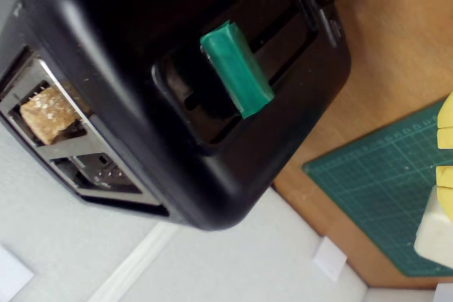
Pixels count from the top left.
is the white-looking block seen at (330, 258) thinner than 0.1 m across yes
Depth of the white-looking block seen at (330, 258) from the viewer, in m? 0.686 m
